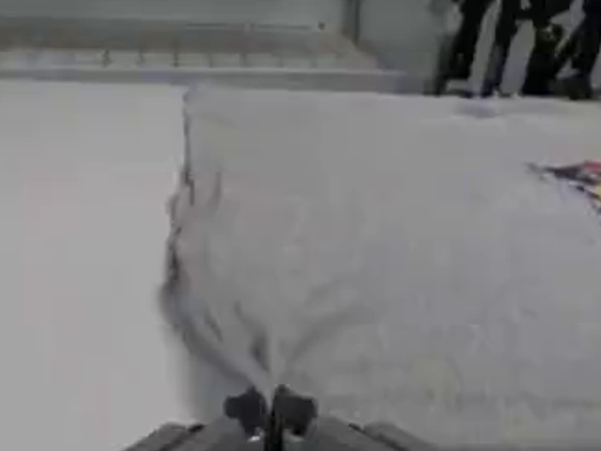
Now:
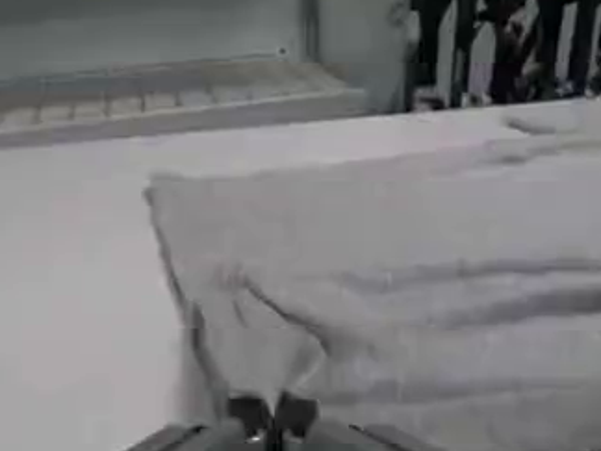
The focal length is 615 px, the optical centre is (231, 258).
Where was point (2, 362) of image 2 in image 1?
[20, 267]
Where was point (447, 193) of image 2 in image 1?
[455, 175]
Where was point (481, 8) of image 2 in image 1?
[525, 6]
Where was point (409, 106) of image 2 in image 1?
[439, 94]
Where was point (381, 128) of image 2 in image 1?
[404, 109]
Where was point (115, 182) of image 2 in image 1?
[142, 126]
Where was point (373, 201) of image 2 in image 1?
[383, 172]
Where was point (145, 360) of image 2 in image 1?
[150, 282]
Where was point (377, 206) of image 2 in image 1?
[386, 177]
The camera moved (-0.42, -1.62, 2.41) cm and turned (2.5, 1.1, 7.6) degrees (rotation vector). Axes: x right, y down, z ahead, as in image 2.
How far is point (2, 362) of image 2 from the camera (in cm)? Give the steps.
In image 1: (20, 267)
Lens distortion: small
Without the rotation = (20, 267) rotated by (-2.5, -1.1, -7.6) degrees = (11, 323)
Parallax in y = 323 - 362 = -39 px
Pixels from centre = 323 - 258 = 65 px
Depth = (focal length * move down - pixels from centre * move ahead) / parallax = (615 * (-1.62) - 65 * 2.41) / (-39) = (-996.3 - 156.65) / (-39) = -1152.95 / (-39) = 29.6 cm
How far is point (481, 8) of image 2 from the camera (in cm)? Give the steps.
In image 1: (525, 6)
Lens distortion: small
Without the rotation = (525, 6) rotated by (-2.5, -1.1, -7.6) degrees = (473, 4)
Parallax in x = 473 - 481 = -8 px, too small to triangulate
Depth by eye ≈ 107.7 cm
